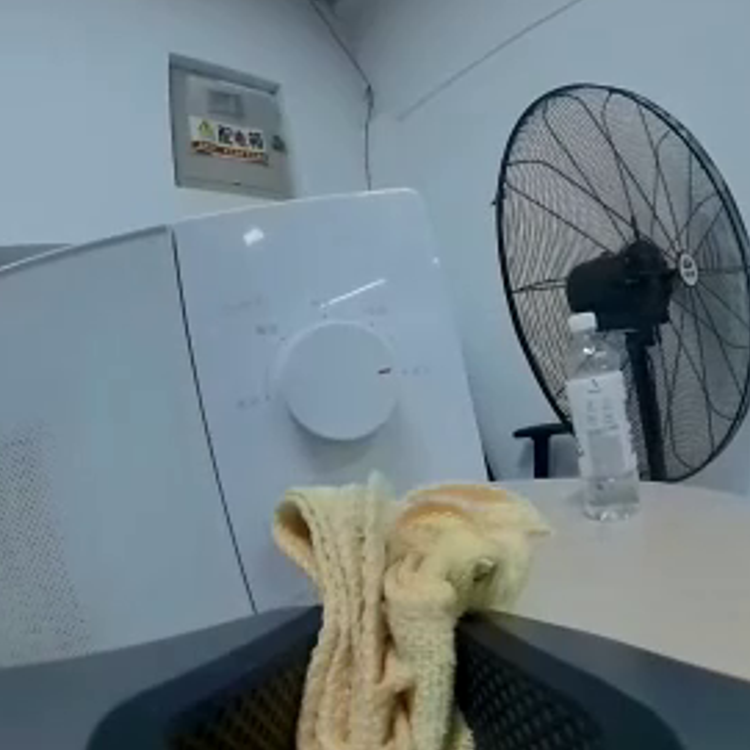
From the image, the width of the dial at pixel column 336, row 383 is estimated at 38mm.
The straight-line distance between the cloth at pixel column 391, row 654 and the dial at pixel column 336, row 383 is 78mm.
